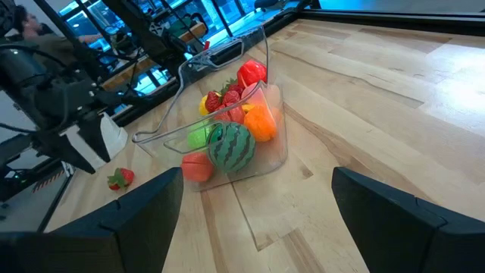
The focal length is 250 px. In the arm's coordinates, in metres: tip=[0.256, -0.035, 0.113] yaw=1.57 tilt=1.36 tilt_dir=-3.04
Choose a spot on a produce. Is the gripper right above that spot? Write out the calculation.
Produce: pixel (231, 125)
Where the gripper would land: below the image
Offset right in the image ≈ -0.057 m
Offset up in the image ≈ 0.175 m
Image right, in the arm's axes = (cos(yaw), sin(yaw)) = (cos(1.57), sin(1.57)) = (0.001, 1.000)
Image up, in the arm's axes = (-sin(yaw), cos(yaw)) = (-1.000, 0.001)
Move = offset right × image right + offset up × image up = -0.057 × (0.001, 1.000) + 0.175 × (-1.000, 0.001) = (-0.175, -0.057) m
Goal = tip + move = (0.256, -0.035) + (-0.175, -0.057) = (0.081, -0.092) m
Distance to move = √((-0.175)² + (-0.057)²) = 0.184 m
Lined up (within 0.02 m)? 0.184 ≥ 0.02, so no
